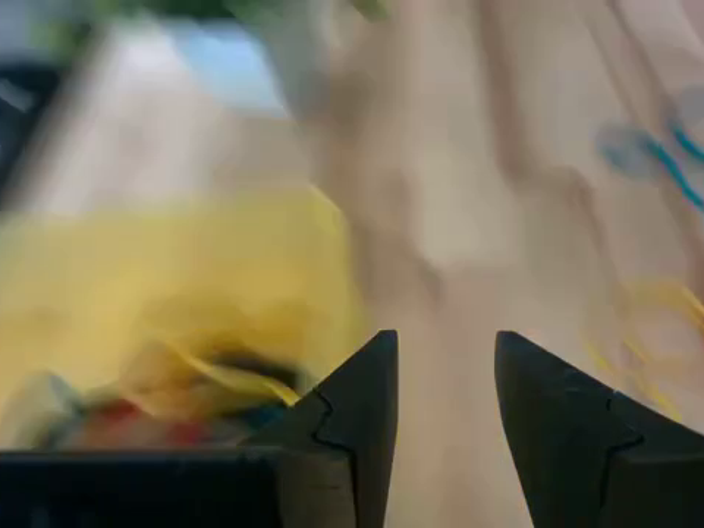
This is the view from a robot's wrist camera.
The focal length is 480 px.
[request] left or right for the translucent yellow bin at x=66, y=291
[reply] The answer is left.
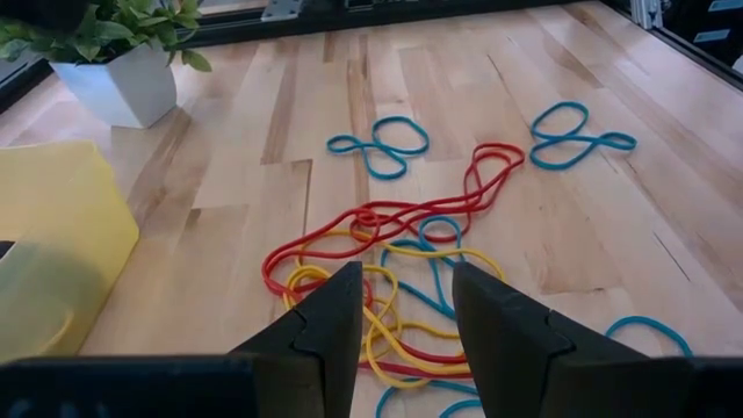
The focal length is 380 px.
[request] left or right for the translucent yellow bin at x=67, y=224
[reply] The answer is left.
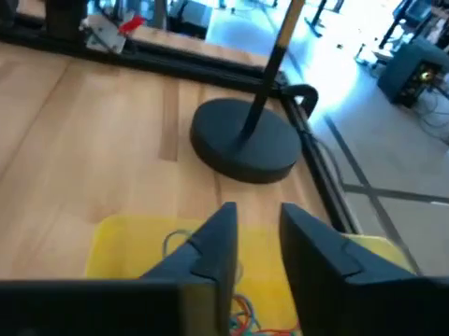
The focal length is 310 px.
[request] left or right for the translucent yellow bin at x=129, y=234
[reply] The answer is left.
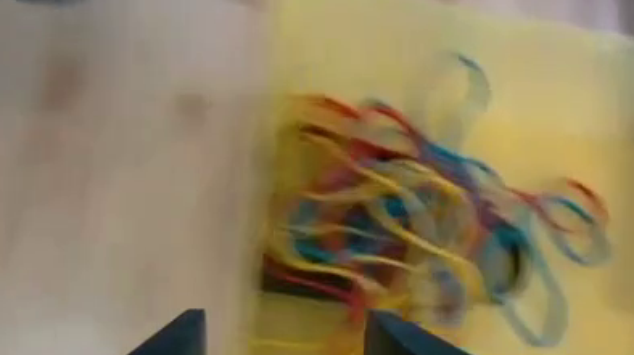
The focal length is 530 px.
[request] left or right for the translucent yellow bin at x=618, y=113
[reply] The answer is right.
